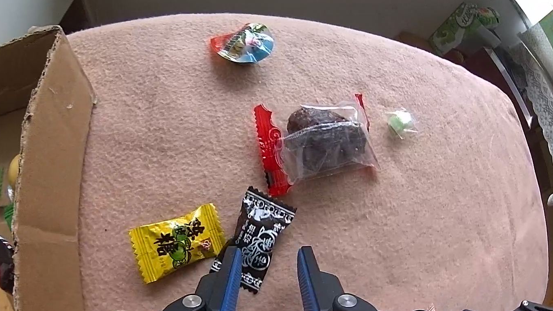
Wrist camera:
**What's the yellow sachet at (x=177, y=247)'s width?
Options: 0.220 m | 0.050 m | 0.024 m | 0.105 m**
0.024 m

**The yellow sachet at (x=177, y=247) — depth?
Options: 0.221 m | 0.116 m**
0.116 m

